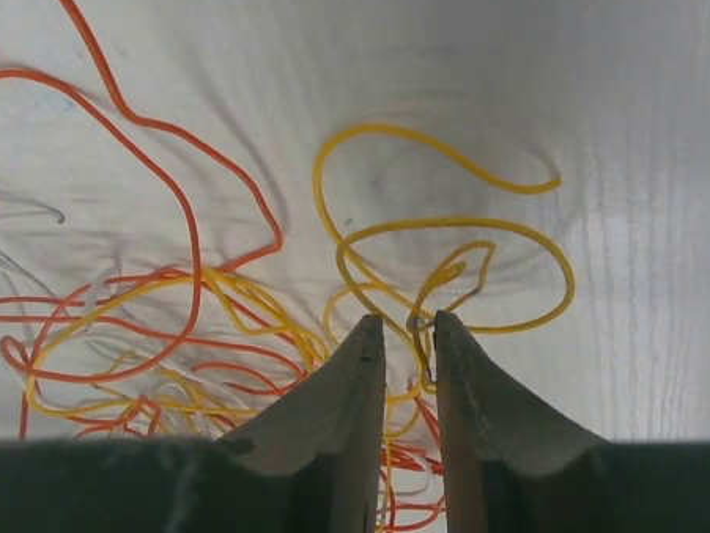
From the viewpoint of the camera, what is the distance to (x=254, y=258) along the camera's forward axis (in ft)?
0.61

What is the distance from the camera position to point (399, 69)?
0.12 m

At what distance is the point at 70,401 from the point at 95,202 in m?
0.16

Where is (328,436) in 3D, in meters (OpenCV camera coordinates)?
(-0.003, 0.021, 0.079)

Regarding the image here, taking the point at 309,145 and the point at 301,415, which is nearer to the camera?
the point at 301,415

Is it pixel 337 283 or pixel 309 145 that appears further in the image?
pixel 337 283

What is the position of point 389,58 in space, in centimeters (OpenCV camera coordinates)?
(0.7, -4.3, 12.4)

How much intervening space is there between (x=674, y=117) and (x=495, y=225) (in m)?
0.05

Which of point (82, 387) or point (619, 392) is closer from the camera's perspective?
point (619, 392)

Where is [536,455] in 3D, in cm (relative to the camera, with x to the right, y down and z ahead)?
(2.0, 2.1, 6.7)

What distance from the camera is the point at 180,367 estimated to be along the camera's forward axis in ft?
0.81

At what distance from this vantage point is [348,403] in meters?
0.09

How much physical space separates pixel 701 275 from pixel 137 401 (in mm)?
232

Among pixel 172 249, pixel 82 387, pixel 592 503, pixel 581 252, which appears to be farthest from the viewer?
pixel 82 387

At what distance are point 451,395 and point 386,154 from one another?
6.6 centimetres

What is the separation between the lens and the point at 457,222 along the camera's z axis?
0.15 metres

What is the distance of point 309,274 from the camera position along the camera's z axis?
0.604 feet

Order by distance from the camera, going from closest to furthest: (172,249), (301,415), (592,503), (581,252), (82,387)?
(592,503) → (301,415) → (581,252) → (172,249) → (82,387)

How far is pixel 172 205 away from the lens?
181 mm

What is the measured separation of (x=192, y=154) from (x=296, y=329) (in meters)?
0.07

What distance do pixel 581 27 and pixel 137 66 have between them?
0.10 meters

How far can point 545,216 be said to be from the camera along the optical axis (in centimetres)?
14.1

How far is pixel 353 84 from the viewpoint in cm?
13.2
